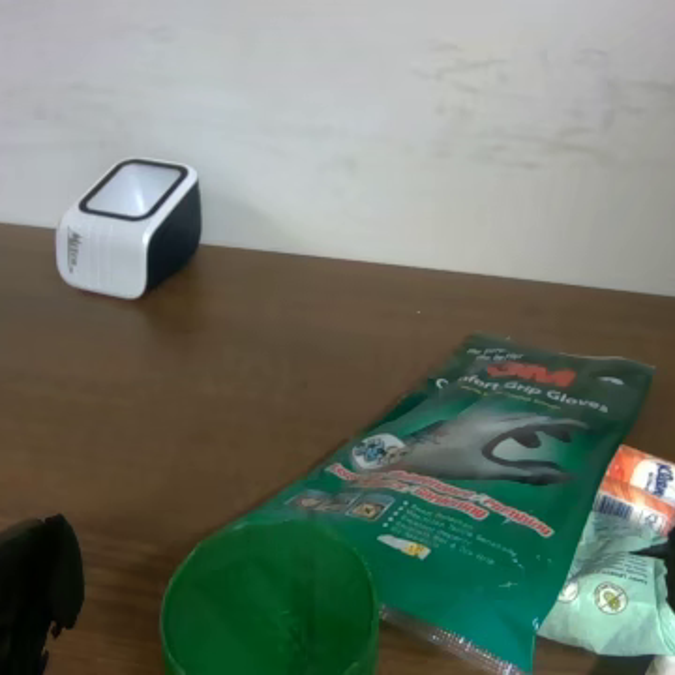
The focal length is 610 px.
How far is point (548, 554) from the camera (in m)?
0.250
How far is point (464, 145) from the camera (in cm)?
55.3
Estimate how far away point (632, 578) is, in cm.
25.3
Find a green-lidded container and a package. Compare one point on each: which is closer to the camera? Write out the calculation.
Green-lidded container: at (269, 612), depth ≈ 18.4 cm
Package: at (456, 490), depth ≈ 28.2 cm
Compare the depths: 18.4 < 28.2
Closer to the camera: green-lidded container
